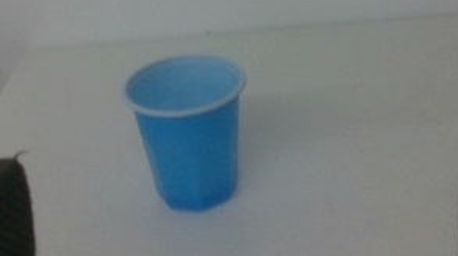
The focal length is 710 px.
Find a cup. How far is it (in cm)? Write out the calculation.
Position in the image: (182, 91)
Opposite edges: (185, 56), (185, 209)
Apparent size = 209 - 56 = 153 px
Physical size ≈ 9.1 cm
Distance from the camera = focal length · physical size / apparent size = 710 · 9.1 / 153 = 42.2 cm
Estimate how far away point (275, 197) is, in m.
0.420
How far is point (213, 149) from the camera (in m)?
0.394
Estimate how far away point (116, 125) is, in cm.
51.6
